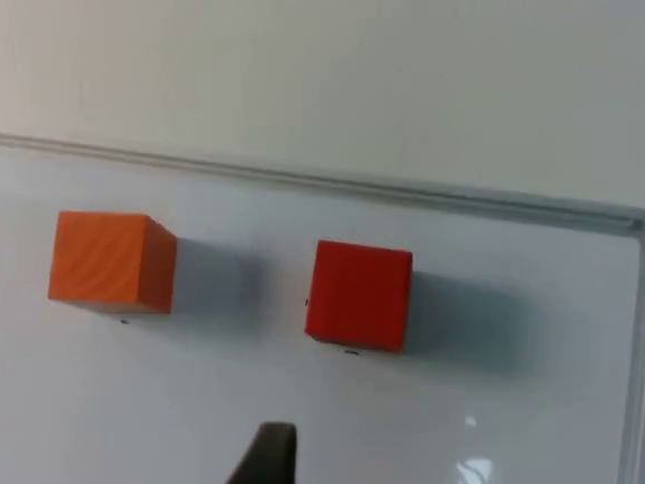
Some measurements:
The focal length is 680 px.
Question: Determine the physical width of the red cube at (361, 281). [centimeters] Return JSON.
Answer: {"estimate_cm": 4.9}

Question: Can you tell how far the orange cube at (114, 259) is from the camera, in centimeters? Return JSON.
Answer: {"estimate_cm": 36.6}

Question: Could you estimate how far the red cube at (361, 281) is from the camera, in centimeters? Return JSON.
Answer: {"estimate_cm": 34.6}

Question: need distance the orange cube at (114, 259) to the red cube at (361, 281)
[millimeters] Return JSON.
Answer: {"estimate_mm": 133}

